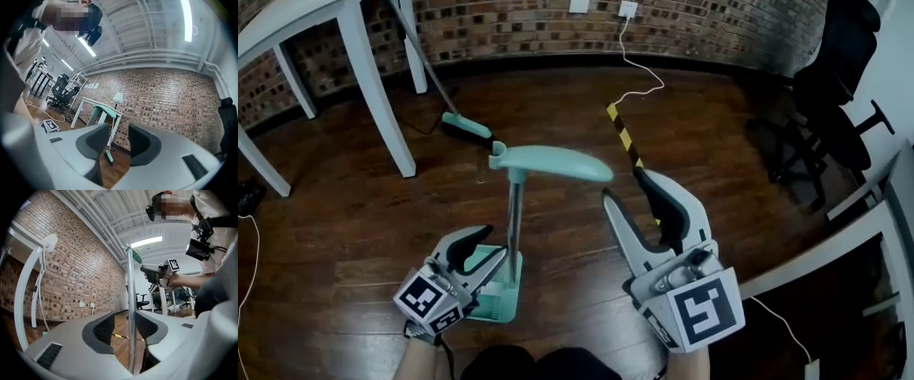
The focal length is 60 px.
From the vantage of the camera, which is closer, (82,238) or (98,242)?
(82,238)

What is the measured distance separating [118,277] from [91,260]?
1.430m

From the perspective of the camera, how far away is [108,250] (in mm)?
1911

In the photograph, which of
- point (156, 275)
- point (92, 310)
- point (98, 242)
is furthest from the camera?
point (98, 242)

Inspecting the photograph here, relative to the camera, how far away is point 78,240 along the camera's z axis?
85.5cm

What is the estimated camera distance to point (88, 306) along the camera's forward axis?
0.991m

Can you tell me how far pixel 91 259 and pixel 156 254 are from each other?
8.231 feet

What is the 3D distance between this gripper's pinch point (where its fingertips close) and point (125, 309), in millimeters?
2742

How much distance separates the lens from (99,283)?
4.442 ft

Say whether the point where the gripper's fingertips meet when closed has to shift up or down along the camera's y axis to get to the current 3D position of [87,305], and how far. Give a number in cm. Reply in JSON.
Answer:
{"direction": "down", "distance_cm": 37.3}

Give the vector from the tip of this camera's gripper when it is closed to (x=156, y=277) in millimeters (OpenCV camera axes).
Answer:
(163, -88, 137)

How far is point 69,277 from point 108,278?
44.72 inches

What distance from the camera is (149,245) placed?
2.111 meters

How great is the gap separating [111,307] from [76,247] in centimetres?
180.4

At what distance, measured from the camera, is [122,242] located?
215.5cm

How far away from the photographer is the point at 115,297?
1.991 metres

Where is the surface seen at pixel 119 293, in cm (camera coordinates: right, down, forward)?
(-7.6, 39.0, 229.6)

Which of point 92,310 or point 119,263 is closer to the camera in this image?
point 92,310

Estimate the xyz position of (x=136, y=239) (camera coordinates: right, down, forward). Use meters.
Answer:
(0.645, -1.891, 1.967)

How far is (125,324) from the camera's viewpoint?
3.200 feet

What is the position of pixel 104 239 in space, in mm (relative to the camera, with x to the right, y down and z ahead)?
(-621, -1657, 1715)

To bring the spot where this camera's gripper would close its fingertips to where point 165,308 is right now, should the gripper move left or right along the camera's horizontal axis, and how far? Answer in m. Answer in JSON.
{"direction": "right", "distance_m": 0.512}

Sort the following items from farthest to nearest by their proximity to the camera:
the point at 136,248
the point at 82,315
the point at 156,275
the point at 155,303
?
the point at 136,248 > the point at 155,303 > the point at 82,315 > the point at 156,275

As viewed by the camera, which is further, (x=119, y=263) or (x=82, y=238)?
(x=119, y=263)

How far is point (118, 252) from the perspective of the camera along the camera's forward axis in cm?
243.2

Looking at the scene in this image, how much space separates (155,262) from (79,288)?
333.2 centimetres

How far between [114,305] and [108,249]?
2.080 meters
